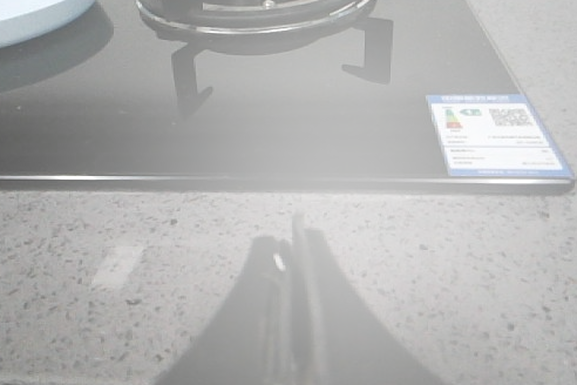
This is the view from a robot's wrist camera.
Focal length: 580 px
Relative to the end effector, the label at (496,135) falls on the right.
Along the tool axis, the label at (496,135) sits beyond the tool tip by 5.3 in.
